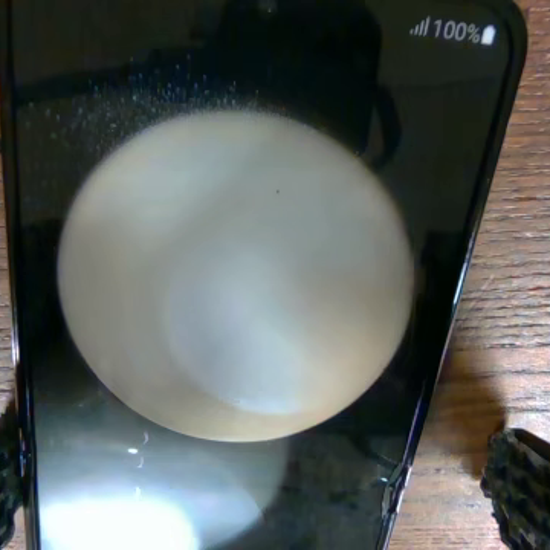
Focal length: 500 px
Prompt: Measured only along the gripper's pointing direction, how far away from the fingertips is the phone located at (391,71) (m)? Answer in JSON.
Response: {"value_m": 0.009}

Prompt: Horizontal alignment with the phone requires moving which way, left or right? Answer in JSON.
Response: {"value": "right"}

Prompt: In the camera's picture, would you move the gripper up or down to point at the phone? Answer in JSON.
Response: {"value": "up"}

